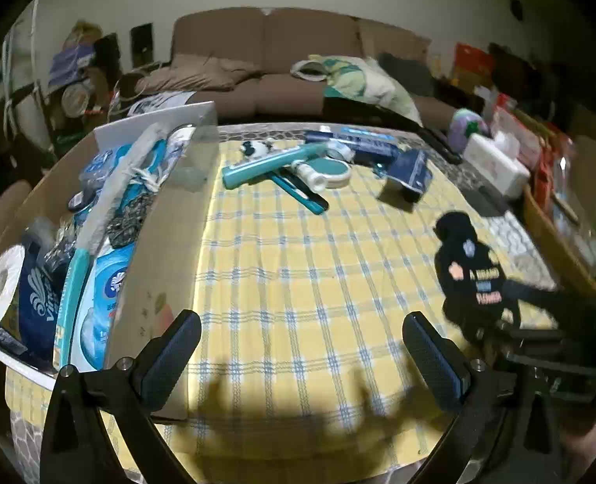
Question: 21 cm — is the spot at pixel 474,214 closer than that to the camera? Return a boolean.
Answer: False

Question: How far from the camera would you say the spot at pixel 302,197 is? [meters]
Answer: 0.326 m

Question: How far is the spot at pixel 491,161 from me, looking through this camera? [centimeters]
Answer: 39.7 cm

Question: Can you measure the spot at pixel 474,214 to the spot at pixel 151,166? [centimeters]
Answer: 53.7 cm

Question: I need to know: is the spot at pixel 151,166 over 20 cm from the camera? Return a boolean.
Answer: True

